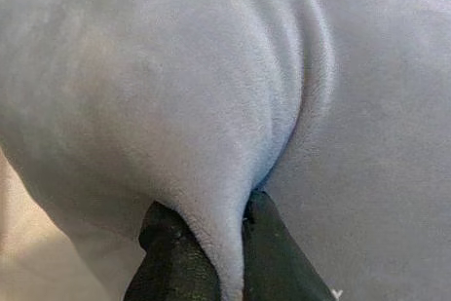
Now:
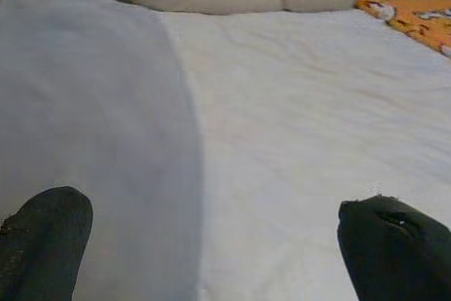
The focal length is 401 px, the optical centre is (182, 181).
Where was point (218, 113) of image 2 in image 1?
hidden
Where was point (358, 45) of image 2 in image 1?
hidden
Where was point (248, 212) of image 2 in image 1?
hidden
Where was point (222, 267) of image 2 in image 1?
hidden
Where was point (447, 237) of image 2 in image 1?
on the gripper
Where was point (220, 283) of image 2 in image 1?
out of view
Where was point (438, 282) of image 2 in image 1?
on the gripper
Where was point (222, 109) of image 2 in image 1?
hidden
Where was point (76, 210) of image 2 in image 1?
on the gripper
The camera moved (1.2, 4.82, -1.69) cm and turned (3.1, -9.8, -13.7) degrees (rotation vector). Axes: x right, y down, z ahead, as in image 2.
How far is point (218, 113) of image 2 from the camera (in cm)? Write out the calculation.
Match in image 1: hidden, so can't triangulate
Estimated depth ~ 61.5 cm
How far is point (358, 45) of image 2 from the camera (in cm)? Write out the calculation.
Match in image 1: hidden, so can't triangulate
Estimated depth ~ 89.9 cm
